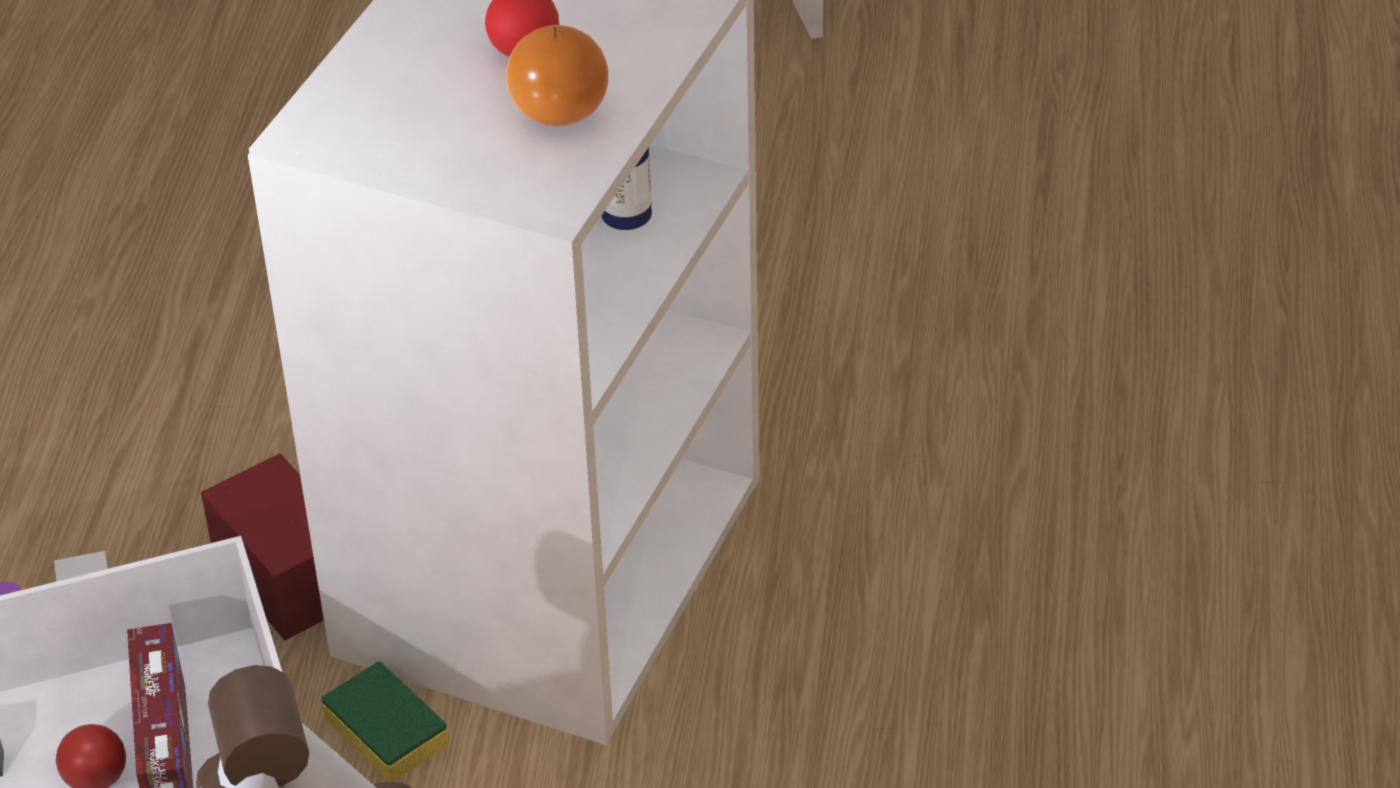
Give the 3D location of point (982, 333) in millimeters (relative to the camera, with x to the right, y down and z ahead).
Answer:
(291, -62, 3075)

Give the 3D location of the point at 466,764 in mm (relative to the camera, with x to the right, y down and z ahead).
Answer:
(-209, 332, 2681)

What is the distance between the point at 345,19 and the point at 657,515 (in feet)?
2.97

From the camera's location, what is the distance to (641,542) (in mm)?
2852

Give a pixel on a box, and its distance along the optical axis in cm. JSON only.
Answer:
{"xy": [159, 709], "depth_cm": 261.6}

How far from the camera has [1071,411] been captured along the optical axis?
2.99 m

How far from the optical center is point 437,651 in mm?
2703

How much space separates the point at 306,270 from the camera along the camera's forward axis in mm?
2426

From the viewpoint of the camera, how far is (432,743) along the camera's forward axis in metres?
2.68

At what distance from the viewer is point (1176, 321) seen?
308.2 centimetres

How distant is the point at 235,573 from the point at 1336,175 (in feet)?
4.22

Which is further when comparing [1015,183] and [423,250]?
[1015,183]

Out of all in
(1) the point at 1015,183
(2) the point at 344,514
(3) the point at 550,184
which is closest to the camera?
(3) the point at 550,184

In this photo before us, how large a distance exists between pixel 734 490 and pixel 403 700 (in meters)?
0.41

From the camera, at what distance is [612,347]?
2478 millimetres

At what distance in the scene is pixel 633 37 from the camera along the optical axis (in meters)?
2.46

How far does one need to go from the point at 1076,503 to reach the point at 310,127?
905 mm

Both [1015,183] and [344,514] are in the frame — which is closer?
[344,514]
